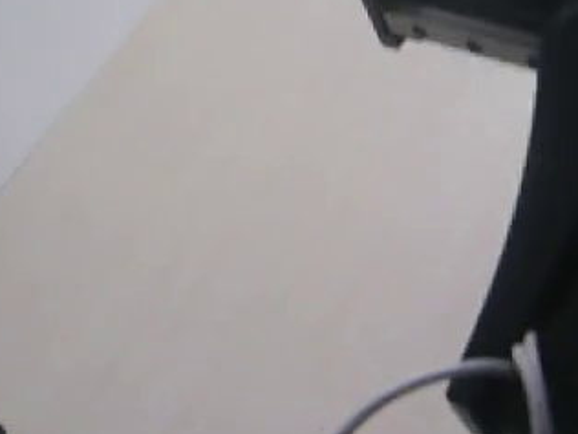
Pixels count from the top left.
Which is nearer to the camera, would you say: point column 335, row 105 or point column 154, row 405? point column 154, row 405
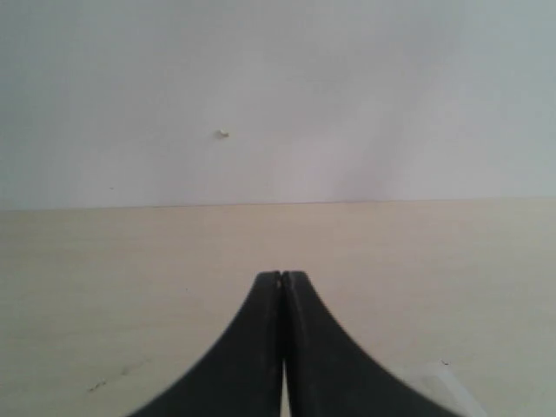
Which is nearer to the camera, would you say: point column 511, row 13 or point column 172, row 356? point column 172, row 356
